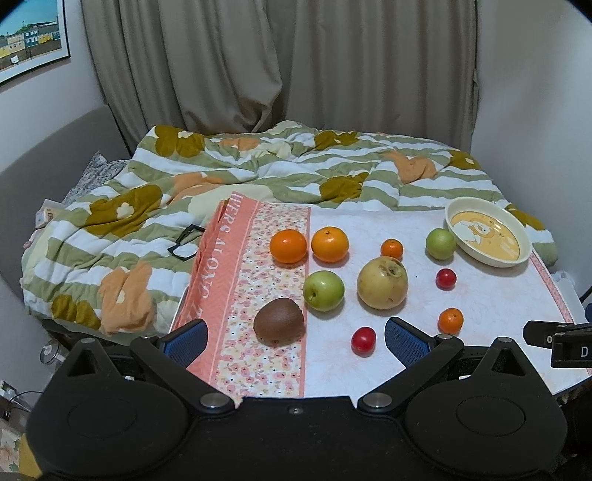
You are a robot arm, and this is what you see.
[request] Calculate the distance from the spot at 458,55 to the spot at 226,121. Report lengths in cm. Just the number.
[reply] 137.5
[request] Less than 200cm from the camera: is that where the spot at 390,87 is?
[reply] yes
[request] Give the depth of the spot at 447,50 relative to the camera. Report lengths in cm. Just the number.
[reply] 101.9
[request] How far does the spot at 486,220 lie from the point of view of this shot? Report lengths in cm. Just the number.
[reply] 49.2
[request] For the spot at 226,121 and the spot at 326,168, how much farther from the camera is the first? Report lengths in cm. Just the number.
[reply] 29.8
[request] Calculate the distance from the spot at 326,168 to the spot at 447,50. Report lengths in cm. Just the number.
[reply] 106.2
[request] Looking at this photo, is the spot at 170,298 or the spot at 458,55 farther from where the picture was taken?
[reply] spot at 458,55
